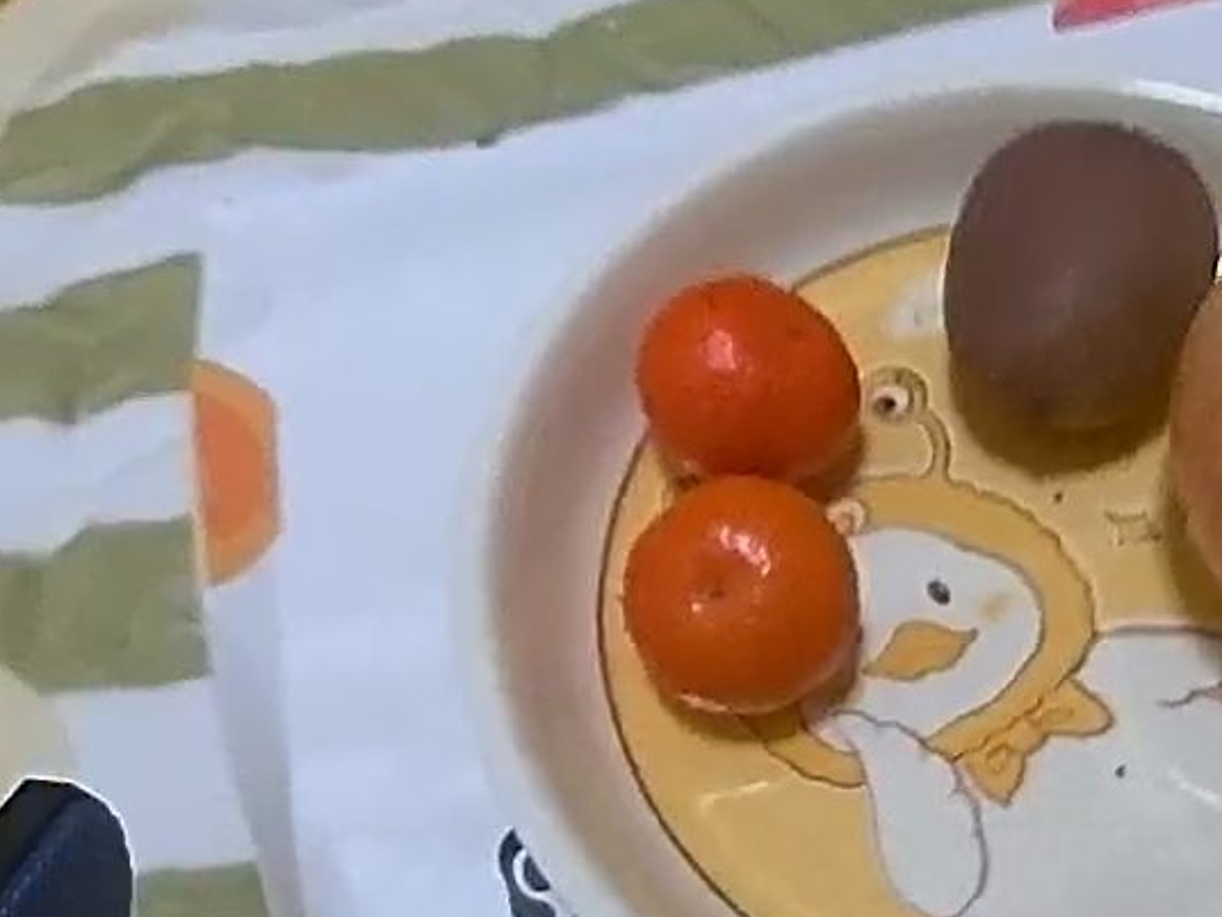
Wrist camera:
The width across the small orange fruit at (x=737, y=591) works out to 3.6 centimeters.
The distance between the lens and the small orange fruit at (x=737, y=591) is 21.0 centimeters.
